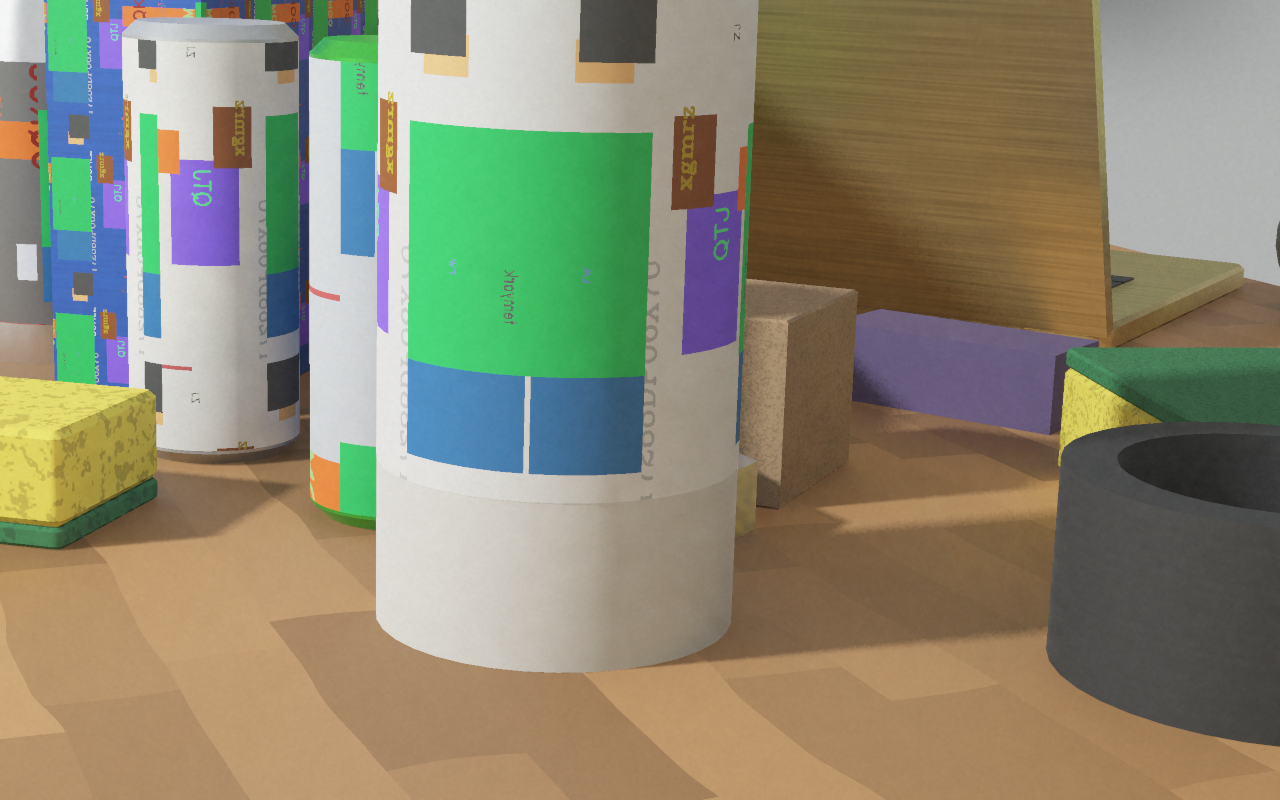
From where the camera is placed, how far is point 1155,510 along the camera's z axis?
17.91 inches

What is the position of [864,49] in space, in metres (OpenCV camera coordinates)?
(0.091, -0.142, 0.853)

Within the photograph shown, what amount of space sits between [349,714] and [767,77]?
0.492 metres

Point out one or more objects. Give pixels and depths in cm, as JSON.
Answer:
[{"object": "block", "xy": [962, 369], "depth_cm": 74.2}]

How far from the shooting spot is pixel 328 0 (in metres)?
0.777

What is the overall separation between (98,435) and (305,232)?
21.4cm

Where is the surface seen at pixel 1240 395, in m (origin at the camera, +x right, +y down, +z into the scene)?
(0.173, -0.001, 0.607)

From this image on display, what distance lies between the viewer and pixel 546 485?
1.543 ft

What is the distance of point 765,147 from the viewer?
0.903 metres

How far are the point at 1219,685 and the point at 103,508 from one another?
0.992 ft

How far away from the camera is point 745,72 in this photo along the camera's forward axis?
1.569 feet

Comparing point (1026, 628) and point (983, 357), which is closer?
point (1026, 628)

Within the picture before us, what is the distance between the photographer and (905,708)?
0.465 m

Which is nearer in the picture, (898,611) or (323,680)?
(323,680)

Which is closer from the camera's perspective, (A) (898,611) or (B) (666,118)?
(B) (666,118)

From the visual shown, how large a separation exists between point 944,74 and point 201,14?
311 mm

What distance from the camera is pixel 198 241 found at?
63.3 cm

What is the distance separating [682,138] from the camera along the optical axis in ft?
1.518
